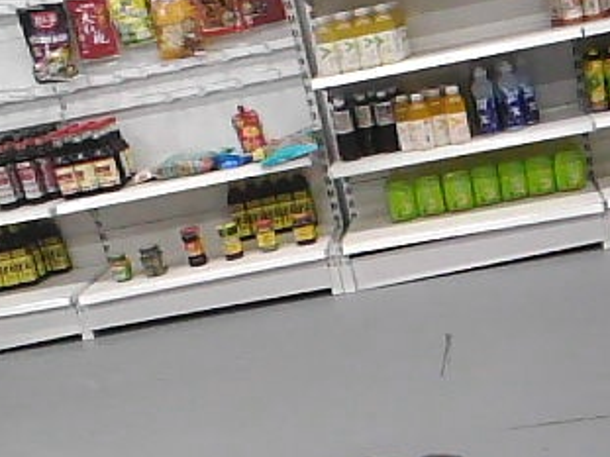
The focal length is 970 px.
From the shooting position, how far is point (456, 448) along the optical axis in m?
2.06

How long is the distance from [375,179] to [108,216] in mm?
1004

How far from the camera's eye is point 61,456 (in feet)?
8.30

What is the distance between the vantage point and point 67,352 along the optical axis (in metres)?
3.34

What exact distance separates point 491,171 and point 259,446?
1.42 meters

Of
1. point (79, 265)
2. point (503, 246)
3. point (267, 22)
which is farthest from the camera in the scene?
point (79, 265)

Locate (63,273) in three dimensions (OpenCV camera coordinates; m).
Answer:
(-0.905, 0.177, 3.786)

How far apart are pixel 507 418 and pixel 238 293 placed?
1390 millimetres

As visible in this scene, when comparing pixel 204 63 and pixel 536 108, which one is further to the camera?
pixel 204 63

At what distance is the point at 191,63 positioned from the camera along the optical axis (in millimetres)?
3525

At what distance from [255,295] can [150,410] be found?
0.74 metres

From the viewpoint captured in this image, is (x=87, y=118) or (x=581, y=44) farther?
(x=87, y=118)

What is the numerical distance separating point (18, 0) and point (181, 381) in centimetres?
156.2

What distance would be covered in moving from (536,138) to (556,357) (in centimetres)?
95.8

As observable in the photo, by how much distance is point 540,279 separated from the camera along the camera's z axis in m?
2.97

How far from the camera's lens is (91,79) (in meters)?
3.60

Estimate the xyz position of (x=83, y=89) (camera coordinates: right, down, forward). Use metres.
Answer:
(-0.785, -0.492, 3.623)

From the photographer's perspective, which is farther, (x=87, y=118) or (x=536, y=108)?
(x=87, y=118)

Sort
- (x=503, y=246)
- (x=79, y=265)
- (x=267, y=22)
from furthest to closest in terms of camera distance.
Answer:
1. (x=79, y=265)
2. (x=267, y=22)
3. (x=503, y=246)

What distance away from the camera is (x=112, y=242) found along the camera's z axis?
3.75m

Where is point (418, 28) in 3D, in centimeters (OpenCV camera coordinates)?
(39.2, -68.8, 337.8)

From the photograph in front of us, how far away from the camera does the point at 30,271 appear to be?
3.66m

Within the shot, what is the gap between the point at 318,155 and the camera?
3.46 metres
